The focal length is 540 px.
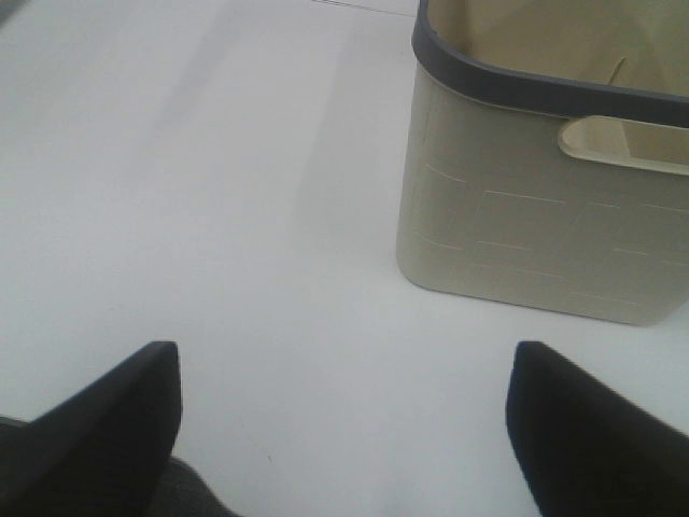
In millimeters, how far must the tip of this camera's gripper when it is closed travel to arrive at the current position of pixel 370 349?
285

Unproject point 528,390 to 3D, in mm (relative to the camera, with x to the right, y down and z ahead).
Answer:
(37, 31, 110)

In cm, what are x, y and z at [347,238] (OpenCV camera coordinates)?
(0.2, -0.1, 46.5)

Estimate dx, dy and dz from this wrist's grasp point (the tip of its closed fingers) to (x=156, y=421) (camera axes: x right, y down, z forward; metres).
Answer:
(-0.037, 0.004, -0.015)

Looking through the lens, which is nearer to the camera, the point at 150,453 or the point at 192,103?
the point at 150,453

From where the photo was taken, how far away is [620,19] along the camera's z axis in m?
0.460

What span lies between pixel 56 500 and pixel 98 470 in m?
0.013

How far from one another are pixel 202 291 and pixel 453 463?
0.730 ft

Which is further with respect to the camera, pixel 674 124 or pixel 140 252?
pixel 140 252

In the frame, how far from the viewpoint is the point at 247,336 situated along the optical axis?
402 mm

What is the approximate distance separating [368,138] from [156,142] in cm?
20.7

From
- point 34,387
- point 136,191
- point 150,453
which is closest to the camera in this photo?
point 150,453

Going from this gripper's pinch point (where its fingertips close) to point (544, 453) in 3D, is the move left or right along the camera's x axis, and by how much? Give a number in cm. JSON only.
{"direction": "right", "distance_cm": 3.8}

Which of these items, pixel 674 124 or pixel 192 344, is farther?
pixel 192 344

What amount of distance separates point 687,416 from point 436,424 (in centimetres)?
17.8

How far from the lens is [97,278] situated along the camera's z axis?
428 mm

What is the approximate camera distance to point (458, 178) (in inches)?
12.67

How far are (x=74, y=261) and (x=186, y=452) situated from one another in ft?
0.617

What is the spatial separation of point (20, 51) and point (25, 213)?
0.242m

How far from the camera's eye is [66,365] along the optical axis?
383 millimetres

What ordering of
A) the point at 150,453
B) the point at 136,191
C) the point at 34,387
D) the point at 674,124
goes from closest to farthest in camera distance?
the point at 150,453 → the point at 674,124 → the point at 34,387 → the point at 136,191

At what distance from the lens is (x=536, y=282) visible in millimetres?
397

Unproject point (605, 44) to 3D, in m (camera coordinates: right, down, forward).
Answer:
(0.231, -0.173, 0.481)

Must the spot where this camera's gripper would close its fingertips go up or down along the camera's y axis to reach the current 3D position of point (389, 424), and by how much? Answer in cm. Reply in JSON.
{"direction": "down", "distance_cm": 9.4}

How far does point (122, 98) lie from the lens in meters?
0.558

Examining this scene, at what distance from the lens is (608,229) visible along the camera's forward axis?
33.5 cm

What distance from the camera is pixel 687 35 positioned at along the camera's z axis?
40.3 cm
